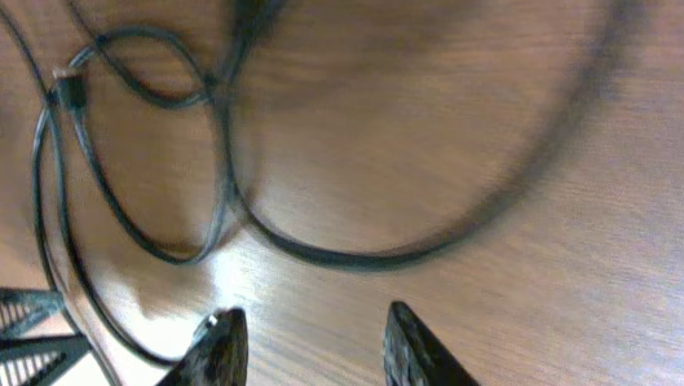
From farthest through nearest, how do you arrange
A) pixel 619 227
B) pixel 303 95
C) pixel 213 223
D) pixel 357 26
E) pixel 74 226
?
pixel 74 226
pixel 213 223
pixel 303 95
pixel 357 26
pixel 619 227

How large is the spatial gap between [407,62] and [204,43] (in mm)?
107

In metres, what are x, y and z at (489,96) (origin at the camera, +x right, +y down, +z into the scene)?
(0.050, -0.033, 0.146)

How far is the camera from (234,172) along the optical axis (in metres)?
0.217

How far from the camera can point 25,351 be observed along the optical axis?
260 mm

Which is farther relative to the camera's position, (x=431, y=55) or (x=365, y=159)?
(x=365, y=159)

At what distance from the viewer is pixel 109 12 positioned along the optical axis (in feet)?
0.769

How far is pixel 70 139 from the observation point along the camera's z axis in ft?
0.966

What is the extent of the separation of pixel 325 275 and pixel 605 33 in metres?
0.145

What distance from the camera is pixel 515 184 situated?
0.492ft

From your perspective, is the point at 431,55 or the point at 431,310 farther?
the point at 431,310

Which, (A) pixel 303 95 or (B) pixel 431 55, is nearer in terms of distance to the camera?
(B) pixel 431 55

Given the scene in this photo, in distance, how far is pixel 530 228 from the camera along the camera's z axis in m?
0.151

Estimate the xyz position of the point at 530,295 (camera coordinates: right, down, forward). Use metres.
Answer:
(0.068, 0.037, 0.158)

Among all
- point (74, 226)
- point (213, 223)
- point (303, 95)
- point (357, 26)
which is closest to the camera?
point (357, 26)

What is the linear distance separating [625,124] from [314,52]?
112mm

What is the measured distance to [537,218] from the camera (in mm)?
149

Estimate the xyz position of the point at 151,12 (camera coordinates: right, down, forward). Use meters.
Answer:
(-0.103, -0.097, 0.217)

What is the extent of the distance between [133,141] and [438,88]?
0.195m

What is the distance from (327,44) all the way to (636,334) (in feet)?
0.493

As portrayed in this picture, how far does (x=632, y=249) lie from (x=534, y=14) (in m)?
0.079

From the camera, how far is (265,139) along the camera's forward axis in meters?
0.200

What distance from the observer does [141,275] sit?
0.292 m
